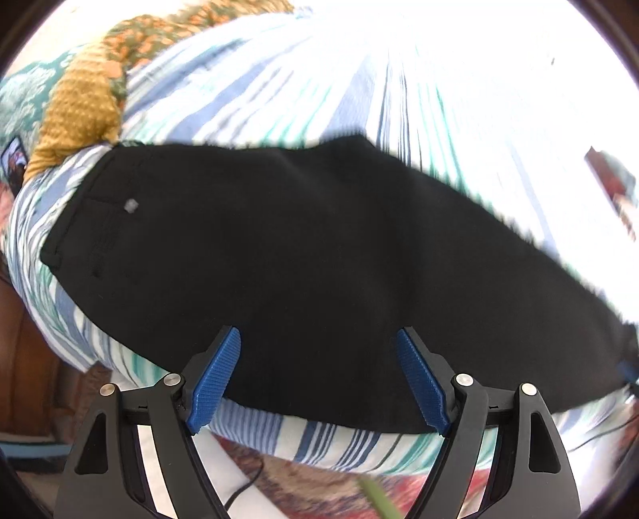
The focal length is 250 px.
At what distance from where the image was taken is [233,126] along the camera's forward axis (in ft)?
0.85

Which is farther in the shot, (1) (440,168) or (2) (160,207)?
(1) (440,168)

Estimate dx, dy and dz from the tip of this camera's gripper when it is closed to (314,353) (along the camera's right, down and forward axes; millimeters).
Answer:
(-1, 16, 4)

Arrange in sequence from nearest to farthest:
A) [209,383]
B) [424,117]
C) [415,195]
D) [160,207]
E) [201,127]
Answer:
[209,383]
[160,207]
[415,195]
[201,127]
[424,117]

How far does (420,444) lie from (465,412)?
0.306ft

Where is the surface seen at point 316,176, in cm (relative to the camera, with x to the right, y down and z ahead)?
(0.0, -7.4, 19.8)

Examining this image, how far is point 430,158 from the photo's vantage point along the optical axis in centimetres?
26.5

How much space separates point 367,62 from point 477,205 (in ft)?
1.47

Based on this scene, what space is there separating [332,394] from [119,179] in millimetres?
244

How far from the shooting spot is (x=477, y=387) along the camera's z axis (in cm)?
6.3

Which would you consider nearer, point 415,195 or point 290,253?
point 290,253

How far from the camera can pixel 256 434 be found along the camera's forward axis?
0.12 m

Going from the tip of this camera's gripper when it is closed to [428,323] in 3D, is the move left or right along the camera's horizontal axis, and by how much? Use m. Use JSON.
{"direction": "right", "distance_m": 0.075}

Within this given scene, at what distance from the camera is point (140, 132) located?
0.25 meters

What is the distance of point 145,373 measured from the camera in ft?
0.41

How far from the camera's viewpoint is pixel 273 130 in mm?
258

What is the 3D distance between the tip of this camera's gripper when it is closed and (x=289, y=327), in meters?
0.02

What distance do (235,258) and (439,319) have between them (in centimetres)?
14.4

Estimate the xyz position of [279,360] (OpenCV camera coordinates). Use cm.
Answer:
(-2.0, 5.4, 13.0)

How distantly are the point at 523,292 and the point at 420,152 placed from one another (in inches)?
8.09

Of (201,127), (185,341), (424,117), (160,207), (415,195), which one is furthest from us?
(424,117)

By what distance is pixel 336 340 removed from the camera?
13.9 cm

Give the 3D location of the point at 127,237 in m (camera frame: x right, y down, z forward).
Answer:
(-0.148, -0.021, 0.151)

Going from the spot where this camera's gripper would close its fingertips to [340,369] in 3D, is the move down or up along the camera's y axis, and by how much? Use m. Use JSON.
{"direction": "down", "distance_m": 0.025}

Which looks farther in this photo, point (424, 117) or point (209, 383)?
point (424, 117)

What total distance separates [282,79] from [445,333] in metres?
0.42

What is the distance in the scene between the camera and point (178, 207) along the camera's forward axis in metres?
0.16
